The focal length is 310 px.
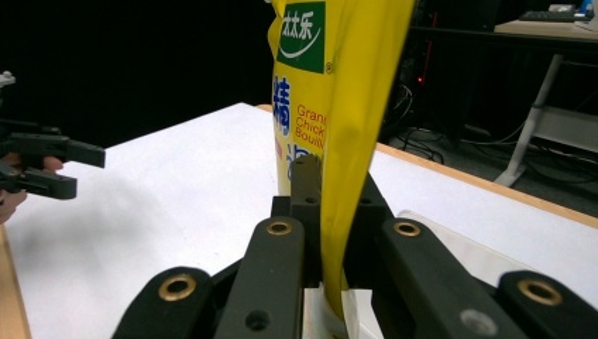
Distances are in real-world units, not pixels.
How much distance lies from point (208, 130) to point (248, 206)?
0.939 ft

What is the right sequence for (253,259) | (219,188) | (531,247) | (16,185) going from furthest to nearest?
(219,188) > (531,247) > (16,185) > (253,259)

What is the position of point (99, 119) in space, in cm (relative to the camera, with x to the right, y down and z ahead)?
(-68.6, -17.6, 105.1)

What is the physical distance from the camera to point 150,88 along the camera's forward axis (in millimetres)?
1131

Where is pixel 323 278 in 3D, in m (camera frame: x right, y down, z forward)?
(0.007, 0.029, 0.082)

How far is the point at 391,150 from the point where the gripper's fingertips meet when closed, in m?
0.475

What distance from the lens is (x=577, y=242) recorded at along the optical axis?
1.103 feet

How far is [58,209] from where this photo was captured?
0.444 m

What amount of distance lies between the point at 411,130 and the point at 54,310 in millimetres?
2016

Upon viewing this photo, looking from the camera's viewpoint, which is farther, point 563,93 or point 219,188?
point 563,93

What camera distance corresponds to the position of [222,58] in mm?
1280

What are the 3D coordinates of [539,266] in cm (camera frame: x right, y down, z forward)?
(24.9, 9.9, 31.3)

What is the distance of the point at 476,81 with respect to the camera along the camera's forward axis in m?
1.493

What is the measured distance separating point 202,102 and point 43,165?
98.8 centimetres

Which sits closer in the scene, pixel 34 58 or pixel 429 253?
pixel 429 253

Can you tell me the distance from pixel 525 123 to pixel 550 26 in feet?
1.910

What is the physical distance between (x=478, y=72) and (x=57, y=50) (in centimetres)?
169.9

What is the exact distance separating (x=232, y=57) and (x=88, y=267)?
112.9 cm

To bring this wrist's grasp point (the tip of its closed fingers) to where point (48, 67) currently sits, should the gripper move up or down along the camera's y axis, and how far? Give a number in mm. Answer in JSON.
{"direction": "up", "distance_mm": 323}

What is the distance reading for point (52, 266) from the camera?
0.353m

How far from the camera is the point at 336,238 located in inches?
2.91

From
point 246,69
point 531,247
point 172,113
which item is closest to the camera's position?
point 531,247

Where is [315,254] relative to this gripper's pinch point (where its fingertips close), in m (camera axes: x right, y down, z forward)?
(-0.004, 0.015, -0.029)

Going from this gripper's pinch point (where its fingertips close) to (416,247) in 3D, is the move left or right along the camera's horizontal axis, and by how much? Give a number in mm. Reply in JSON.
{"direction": "right", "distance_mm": 17}

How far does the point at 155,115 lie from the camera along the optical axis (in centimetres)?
117.1

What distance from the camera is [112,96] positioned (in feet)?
3.469

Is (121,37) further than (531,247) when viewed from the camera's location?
Yes
